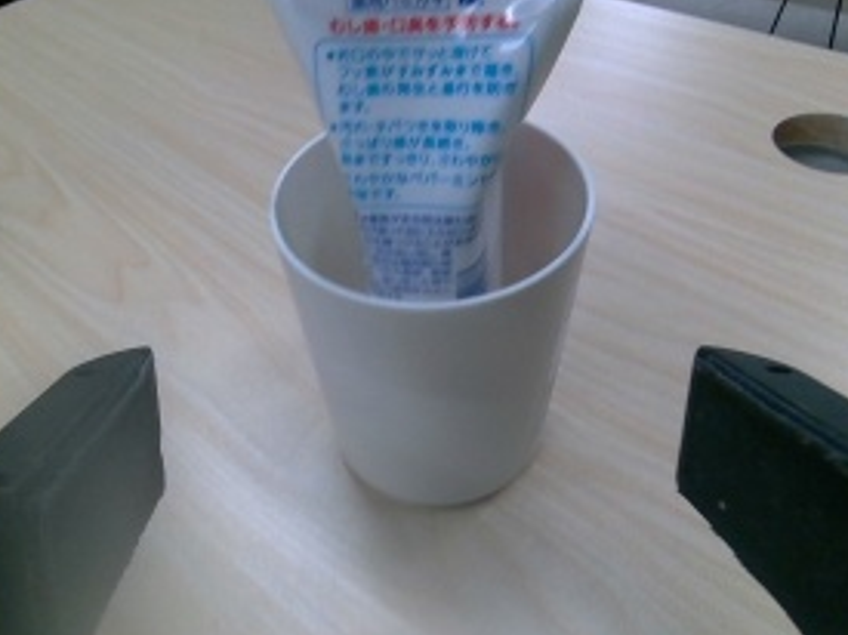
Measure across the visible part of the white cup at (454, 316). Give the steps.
Real size ≈ 6.2 cm
Opposite edges: (304, 325), (568, 310)
Size in the image = sqrt((568 - 304)^2 + (325 - 310)^2) = 264 px
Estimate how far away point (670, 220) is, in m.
0.285
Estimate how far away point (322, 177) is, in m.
0.178
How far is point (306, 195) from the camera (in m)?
0.175
